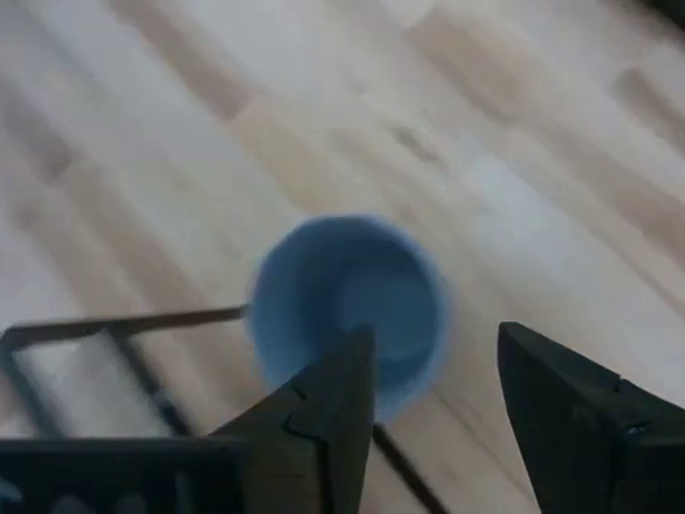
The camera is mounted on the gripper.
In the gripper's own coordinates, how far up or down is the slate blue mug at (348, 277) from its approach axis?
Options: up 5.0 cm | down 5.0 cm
down 5.0 cm
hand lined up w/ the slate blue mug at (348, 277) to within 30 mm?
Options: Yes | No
No
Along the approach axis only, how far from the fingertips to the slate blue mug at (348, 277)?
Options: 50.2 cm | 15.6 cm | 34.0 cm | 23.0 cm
15.6 cm
